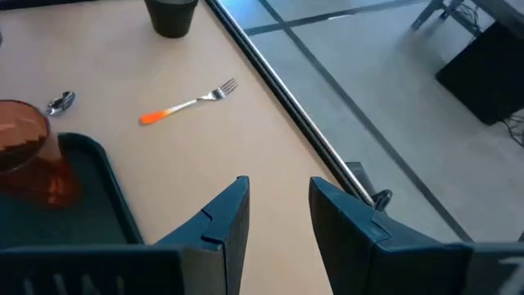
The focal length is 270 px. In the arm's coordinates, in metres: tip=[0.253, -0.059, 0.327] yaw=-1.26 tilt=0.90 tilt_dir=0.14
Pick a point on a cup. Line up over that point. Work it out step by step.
Cup: at (37, 177)
Going straight down, the gripper lands at: (221, 270)
Offset right in the image ≈ -0.215 m
Offset up in the image ≈ 0.076 m
Image right, in the arm's axes = (cos(yaw), sin(yaw)) = (cos(-1.26), sin(-1.26)) = (0.306, -0.952)
Image up, in the arm's axes = (-sin(yaw), cos(yaw)) = (0.952, 0.306)
Move = offset right × image right + offset up × image up = -0.215 × (0.306, -0.952) + 0.076 × (0.952, 0.306) = (0.007, 0.228) m
Goal = tip + move = (0.253, -0.059) + (0.007, 0.228) = (0.260, 0.169) m
Length of the move = √(0.007² + 0.228²) = 0.228 m
Lined up before the move (within 0.02 m)? 0.228 ≥ 0.02, so no
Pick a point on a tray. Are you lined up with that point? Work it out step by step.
Tray: at (95, 221)
Going straight down, the gripper lands at: (221, 270)
Offset right in the image ≈ -0.190 m
Offset up in the image ≈ 0.061 m
Image right, in the arm's axes = (cos(yaw), sin(yaw)) = (cos(-1.26), sin(-1.26)) = (0.306, -0.952)
Image up, in the arm's axes = (-sin(yaw), cos(yaw)) = (0.952, 0.306)
Move = offset right × image right + offset up × image up = -0.190 × (0.306, -0.952) + 0.061 × (0.952, 0.306) = (0.000, 0.200) m
Goal = tip + move = (0.253, -0.059) + (0.000, 0.200) = (0.253, 0.141) m
Length of the move = √(0.000² + 0.200²) = 0.200 m
Lined up (within 0.02 m)? 0.200 ≥ 0.02, so no
